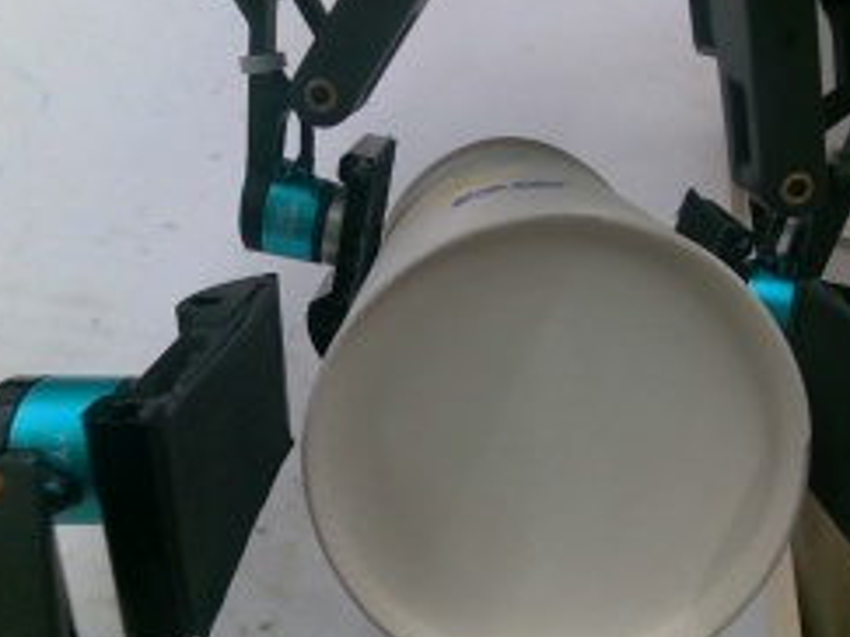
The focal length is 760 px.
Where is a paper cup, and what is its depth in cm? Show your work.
Position in the image: (554, 446)
Opposite edges: (341, 335), (781, 541)
Span in the image = sqrt((781 - 341)^2 + (541 - 335)^2) = 486 px
Actual span: about 5.0 cm
Depth = focal length * actual span / span in the image = 760 * 5.0 / 486 = 7.8 cm
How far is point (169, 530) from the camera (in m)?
0.073
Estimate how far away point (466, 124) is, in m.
0.349
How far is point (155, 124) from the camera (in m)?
0.327
